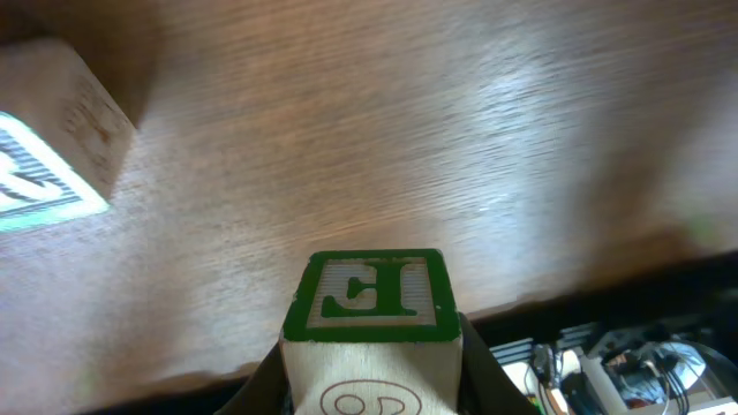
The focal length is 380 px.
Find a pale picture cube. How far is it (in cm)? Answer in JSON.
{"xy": [67, 131], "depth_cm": 8.3}
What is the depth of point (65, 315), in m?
0.18
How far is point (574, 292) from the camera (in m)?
0.27
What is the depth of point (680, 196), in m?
0.20
